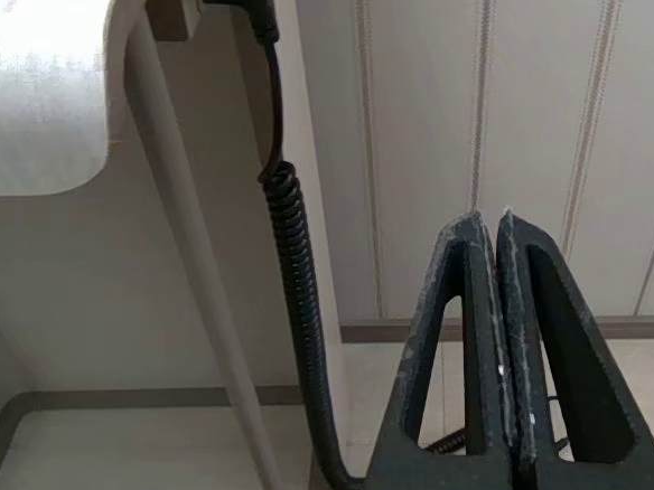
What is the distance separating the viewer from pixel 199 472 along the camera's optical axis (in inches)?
43.06

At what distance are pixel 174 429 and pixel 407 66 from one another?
2.236 feet

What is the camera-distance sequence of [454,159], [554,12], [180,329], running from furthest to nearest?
1. [180,329]
2. [454,159]
3. [554,12]

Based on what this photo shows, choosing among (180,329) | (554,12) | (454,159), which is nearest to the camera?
(554,12)

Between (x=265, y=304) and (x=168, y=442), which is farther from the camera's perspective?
(x=168, y=442)

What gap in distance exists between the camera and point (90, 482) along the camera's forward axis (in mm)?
1111

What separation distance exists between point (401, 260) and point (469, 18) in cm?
38.7

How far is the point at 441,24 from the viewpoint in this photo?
734 mm

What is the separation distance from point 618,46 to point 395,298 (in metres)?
0.50

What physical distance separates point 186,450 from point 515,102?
2.332 feet

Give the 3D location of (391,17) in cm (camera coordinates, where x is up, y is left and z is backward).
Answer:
(23.2, -6.7, -73.8)

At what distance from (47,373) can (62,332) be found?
12.9cm

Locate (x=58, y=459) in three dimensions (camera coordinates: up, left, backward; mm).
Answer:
(-323, 397, -1144)

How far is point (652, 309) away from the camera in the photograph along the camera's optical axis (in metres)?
1.03

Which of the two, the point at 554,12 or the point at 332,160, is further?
the point at 332,160

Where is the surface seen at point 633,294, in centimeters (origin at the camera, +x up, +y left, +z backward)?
(-7.3, -45.2, -101.4)

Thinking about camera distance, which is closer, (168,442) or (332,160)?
(332,160)

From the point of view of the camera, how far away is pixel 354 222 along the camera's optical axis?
3.185 ft

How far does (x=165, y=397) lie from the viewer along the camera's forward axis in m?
1.18

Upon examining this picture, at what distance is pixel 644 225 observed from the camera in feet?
2.98

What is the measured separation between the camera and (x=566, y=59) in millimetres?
743

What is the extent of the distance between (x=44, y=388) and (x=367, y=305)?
0.54m

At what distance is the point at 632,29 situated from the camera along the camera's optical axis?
70.5cm
